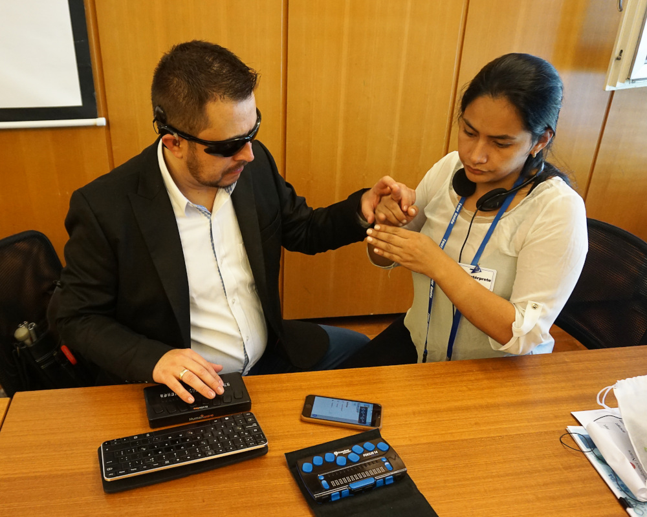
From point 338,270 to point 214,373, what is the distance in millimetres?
1757

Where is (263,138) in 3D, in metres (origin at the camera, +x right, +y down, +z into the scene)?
(-0.29, -0.59, 2.44)

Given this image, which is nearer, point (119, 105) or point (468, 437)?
point (468, 437)

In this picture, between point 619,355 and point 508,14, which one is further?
point 508,14

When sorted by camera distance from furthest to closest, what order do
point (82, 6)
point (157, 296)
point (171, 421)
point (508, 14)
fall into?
point (508, 14)
point (82, 6)
point (157, 296)
point (171, 421)

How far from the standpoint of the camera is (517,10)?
95.4 inches

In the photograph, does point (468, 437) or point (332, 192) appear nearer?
point (468, 437)

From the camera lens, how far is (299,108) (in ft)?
7.93

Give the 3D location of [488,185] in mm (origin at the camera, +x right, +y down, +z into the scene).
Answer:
(478, -211, 1451)

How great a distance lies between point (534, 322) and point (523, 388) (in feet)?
0.55

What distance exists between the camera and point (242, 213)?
4.83ft

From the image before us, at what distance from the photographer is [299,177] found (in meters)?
2.55

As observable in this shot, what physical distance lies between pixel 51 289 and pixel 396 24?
1870 millimetres

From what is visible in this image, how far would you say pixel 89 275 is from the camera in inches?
49.1

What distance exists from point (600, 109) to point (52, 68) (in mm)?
2712

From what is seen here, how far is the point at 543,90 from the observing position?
123cm

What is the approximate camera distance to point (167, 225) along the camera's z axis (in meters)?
1.30

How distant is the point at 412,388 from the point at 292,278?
163 cm

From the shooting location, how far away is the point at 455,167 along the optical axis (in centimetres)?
157

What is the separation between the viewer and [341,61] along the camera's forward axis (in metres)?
2.37

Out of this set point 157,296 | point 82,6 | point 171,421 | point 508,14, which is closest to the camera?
point 171,421

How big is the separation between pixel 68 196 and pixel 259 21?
118cm

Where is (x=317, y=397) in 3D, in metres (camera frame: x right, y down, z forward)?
(-0.01, 0.31, 1.11)
